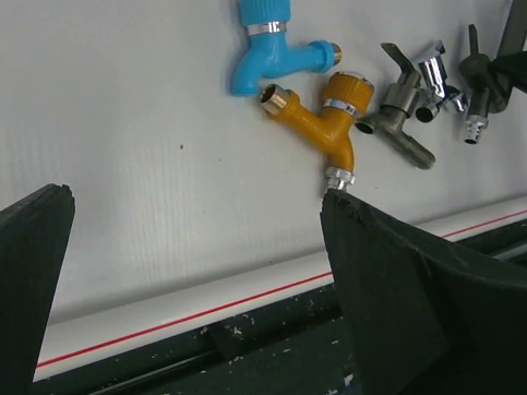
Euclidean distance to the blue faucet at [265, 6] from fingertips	202 mm
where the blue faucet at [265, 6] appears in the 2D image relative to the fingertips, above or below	above
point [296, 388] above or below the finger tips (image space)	below
